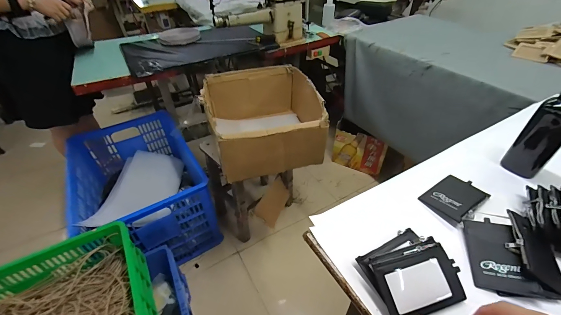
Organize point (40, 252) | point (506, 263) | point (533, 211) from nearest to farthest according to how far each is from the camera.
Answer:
point (506, 263) < point (533, 211) < point (40, 252)

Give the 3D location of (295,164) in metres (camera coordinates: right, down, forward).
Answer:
(0.056, 0.025, 0.960)

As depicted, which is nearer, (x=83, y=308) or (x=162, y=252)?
(x=83, y=308)

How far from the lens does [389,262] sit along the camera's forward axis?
1.144 feet

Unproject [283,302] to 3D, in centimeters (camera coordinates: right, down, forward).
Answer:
(1.3, 68.2, 122.3)

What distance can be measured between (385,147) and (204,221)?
1043 millimetres

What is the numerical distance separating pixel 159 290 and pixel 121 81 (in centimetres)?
82.3

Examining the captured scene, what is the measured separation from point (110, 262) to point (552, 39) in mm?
1833

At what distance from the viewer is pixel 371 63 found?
1254 millimetres

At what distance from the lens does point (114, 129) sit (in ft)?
4.566

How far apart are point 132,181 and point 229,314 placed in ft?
2.581

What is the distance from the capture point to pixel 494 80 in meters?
0.866

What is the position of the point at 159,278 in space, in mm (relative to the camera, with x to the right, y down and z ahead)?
(-462, 461, 990)

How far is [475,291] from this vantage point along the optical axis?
356 mm

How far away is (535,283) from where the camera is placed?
1.122 feet

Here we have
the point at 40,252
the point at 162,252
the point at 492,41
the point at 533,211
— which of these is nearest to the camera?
the point at 533,211

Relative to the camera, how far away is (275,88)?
1.199 m

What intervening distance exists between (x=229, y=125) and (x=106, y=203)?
0.621 metres

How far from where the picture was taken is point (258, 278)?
127.3 cm

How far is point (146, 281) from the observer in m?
0.838

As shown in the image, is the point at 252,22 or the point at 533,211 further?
the point at 252,22

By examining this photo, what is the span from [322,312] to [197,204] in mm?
754

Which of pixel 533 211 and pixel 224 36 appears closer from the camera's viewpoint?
pixel 533 211
